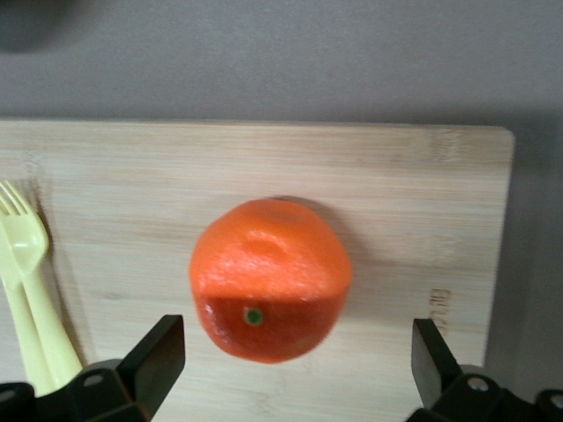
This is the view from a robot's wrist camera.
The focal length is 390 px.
Compared to 3.1 centimeters, is the orange at (270, 268) wider?
a) No b) Yes
Answer: b
